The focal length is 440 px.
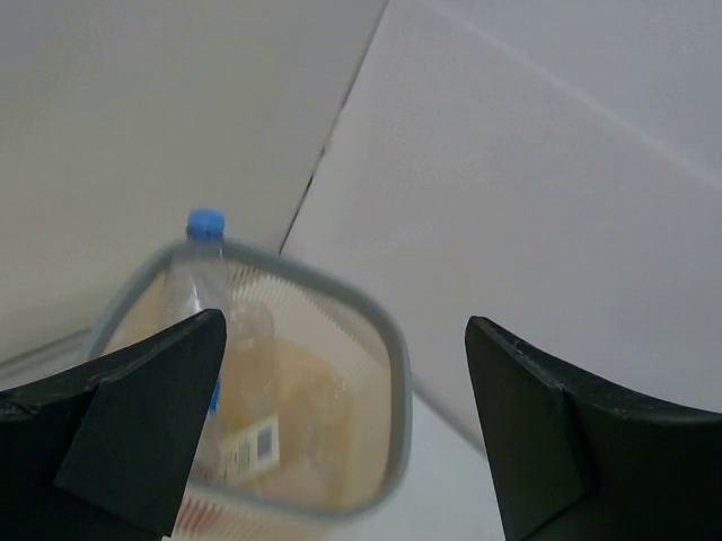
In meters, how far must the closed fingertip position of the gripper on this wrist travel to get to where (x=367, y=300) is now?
0.312

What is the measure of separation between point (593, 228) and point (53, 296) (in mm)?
688

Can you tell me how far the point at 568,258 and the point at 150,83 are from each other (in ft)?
1.816

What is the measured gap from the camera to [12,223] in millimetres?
427

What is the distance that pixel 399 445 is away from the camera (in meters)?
0.359

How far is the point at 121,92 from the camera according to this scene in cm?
42.1

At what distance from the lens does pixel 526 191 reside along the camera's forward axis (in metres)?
0.617

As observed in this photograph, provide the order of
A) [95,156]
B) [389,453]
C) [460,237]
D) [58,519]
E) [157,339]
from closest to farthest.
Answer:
[58,519] < [157,339] < [389,453] < [95,156] < [460,237]

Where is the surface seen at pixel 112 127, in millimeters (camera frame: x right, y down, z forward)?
(-250, -147, 440)

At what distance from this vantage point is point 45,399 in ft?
0.240

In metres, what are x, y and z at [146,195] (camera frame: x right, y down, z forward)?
(-0.262, -0.096, 0.536)

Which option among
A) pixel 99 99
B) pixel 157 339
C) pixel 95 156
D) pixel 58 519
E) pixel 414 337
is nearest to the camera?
pixel 58 519

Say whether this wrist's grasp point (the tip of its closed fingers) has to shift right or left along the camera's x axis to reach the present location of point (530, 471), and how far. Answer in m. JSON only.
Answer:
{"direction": "right", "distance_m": 0.041}

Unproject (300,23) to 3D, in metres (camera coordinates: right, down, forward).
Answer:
(-0.074, -0.310, 0.542)

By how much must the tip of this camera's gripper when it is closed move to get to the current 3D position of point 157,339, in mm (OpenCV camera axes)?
(-47, 0, -35)

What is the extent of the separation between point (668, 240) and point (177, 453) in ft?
1.968

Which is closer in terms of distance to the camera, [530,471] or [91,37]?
[530,471]

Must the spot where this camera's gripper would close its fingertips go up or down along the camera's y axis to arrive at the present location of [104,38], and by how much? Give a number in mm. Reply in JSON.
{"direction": "up", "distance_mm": 219}

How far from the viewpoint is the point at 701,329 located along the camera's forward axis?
542 millimetres

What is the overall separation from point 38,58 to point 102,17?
60 mm

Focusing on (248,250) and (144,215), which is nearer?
(248,250)

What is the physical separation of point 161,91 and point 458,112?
39.3 cm

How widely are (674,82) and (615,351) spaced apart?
1.131 feet

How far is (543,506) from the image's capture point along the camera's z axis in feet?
0.278

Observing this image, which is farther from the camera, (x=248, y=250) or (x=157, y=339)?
(x=248, y=250)

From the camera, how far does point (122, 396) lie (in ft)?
0.292

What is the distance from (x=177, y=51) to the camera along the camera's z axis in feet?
1.435
